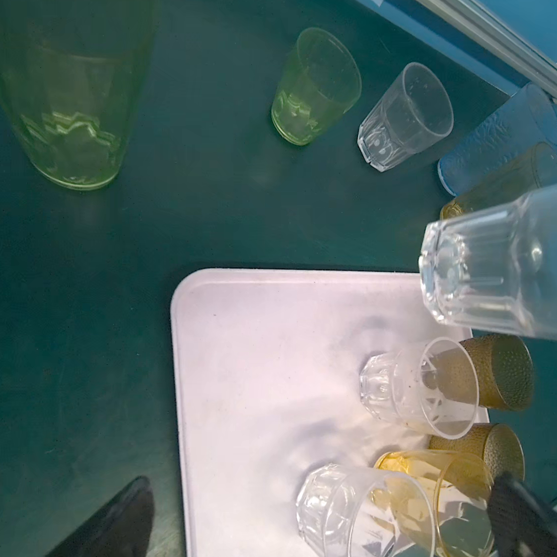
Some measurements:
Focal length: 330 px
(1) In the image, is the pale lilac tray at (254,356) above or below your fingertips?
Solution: Above
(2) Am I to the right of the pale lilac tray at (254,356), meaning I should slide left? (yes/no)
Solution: Yes
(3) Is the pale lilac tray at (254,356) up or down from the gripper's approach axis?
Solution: Down
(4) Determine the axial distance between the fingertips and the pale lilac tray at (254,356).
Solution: About 178 millimeters
